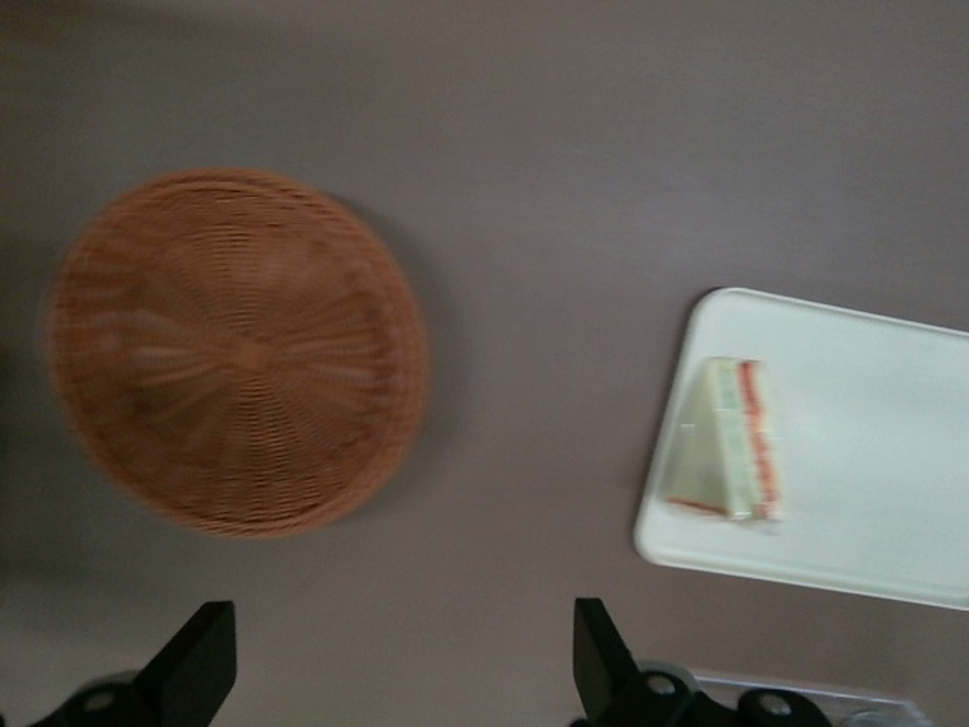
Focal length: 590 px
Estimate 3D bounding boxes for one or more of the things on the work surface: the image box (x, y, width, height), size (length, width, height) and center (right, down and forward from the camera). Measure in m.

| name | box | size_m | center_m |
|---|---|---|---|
| round wicker basket | [48, 170, 380, 368] | [0.284, 0.282, 0.047] | [-0.194, -0.004, 0.479] |

